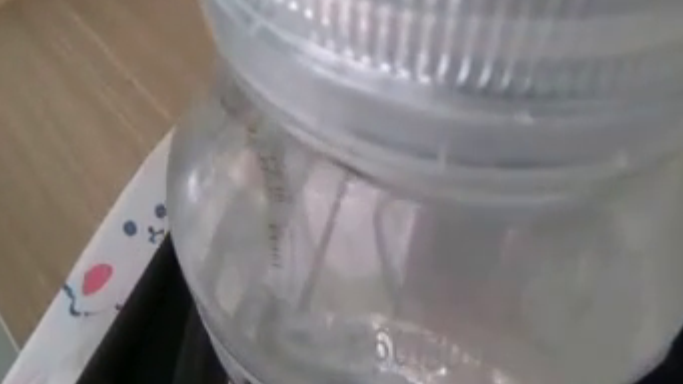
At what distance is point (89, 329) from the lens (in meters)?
0.184

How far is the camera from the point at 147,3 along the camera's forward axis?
1.429 feet

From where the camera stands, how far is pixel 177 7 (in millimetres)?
428

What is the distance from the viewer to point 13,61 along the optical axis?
422mm

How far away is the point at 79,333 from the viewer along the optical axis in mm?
181

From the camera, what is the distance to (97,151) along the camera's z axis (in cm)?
36.2

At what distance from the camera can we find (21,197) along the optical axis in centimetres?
35.0

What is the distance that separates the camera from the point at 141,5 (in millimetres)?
435
